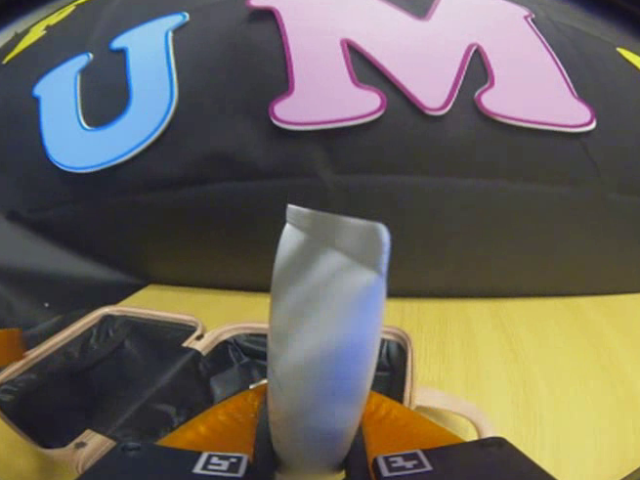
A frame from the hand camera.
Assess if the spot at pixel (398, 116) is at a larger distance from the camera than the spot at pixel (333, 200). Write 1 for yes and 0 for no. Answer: 0
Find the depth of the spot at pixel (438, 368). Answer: Approximately 281 millimetres.
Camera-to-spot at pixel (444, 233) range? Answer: Approximately 349 millimetres.
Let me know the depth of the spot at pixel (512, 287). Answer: Approximately 374 millimetres.
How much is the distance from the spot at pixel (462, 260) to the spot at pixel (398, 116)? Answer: Approximately 226 millimetres.
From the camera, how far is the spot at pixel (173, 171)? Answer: Approximately 361 millimetres.
